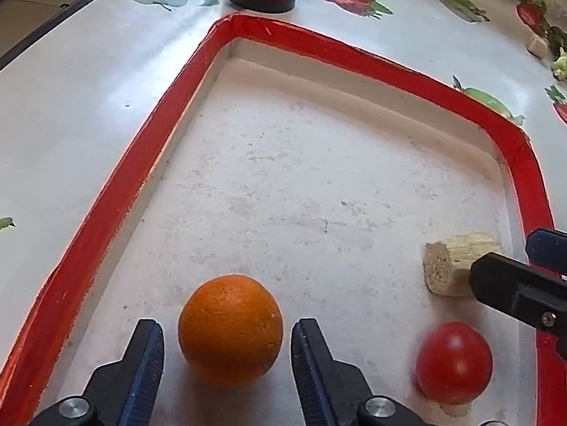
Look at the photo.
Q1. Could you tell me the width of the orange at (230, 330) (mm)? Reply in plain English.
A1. A grasp on the orange at (230, 330) requires a jaw opening of about 33 mm.

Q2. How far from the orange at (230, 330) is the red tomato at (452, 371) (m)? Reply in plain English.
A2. As the crow flies, the red tomato at (452, 371) to the orange at (230, 330) is 0.08 m.

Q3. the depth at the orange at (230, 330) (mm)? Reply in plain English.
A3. The orange at (230, 330) appears at a camera distance of 116 mm.

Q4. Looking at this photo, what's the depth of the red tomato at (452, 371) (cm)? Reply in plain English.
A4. The depth of the red tomato at (452, 371) is 12 cm.

